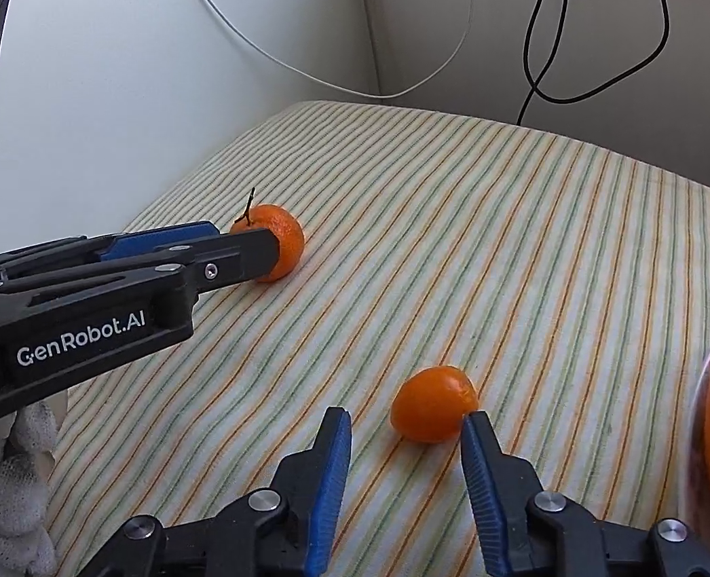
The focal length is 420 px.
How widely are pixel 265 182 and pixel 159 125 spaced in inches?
4.32

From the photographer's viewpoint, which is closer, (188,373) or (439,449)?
(439,449)

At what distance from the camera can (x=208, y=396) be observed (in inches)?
6.39

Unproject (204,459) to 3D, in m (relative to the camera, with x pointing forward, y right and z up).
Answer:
(0.142, -0.059, -0.063)

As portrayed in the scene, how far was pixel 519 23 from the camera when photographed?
0.308m

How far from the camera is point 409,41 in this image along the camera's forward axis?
1.319 ft

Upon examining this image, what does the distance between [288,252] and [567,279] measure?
12.7cm

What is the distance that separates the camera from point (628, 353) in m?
0.135

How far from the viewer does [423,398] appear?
0.410 ft

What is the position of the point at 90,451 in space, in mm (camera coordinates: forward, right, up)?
(153, -124, -70)

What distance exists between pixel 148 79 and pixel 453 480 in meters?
0.322

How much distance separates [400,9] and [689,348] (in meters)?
0.425

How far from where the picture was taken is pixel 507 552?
61mm

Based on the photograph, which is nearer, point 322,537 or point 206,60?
point 322,537

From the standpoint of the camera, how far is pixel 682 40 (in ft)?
0.721

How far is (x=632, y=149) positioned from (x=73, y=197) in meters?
0.476

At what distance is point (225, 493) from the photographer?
0.430 ft

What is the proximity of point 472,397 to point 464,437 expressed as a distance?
0.68 inches

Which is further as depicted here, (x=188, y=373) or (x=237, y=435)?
(x=188, y=373)

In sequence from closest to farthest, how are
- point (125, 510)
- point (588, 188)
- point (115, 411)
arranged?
1. point (125, 510)
2. point (115, 411)
3. point (588, 188)

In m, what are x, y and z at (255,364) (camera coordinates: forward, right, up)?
(0.170, -0.042, -0.031)

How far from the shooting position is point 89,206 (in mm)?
257

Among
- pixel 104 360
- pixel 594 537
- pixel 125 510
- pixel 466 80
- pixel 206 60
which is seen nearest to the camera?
pixel 594 537
